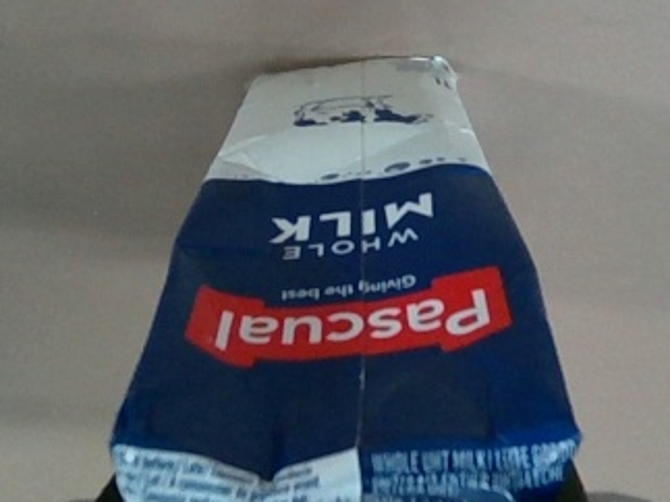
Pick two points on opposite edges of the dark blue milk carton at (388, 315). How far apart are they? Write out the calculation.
Real span ≈ 6.8 cm
Edges: (136, 372), (535, 283)
Span in pixels = √((535 − 136)² + (372 − 283)²) = 409 px
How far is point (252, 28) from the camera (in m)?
0.286
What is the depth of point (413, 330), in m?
0.133
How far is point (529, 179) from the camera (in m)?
0.312
